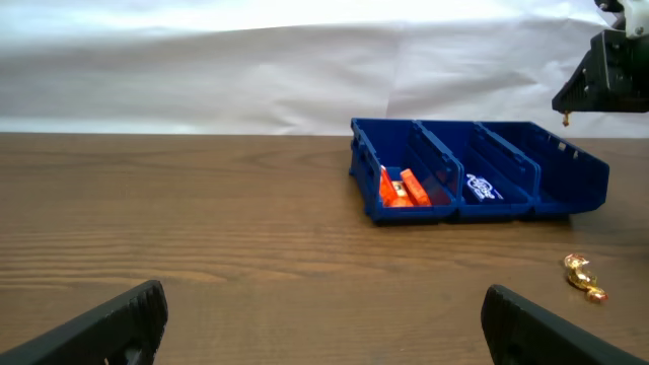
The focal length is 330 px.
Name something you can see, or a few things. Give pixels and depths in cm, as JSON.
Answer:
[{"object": "gold candy", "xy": [584, 275], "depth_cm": 33.5}, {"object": "white backdrop", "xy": [253, 61], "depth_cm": 55.0}]

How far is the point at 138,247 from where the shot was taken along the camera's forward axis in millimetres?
350

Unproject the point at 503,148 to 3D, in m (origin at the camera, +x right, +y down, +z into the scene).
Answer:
(0.251, -0.047, 0.441)

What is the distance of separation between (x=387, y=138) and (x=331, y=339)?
0.322m

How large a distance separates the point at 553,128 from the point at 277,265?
664 mm

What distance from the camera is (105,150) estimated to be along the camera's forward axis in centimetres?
53.3

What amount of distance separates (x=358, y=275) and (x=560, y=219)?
0.309 meters

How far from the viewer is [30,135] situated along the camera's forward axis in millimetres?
564

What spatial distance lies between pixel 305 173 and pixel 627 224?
0.447 m

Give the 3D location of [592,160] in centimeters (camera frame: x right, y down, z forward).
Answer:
(35.2, -2.9, 41.6)

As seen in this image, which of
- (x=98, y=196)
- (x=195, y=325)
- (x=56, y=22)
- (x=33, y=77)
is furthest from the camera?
(x=33, y=77)

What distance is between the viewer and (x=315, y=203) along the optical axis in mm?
441

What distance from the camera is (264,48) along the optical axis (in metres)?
0.541

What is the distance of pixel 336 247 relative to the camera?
1.207ft

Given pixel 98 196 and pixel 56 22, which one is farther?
pixel 56 22

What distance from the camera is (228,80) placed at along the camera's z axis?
0.563 metres

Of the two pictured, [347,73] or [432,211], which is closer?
[432,211]

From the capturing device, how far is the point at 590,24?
57.1 cm
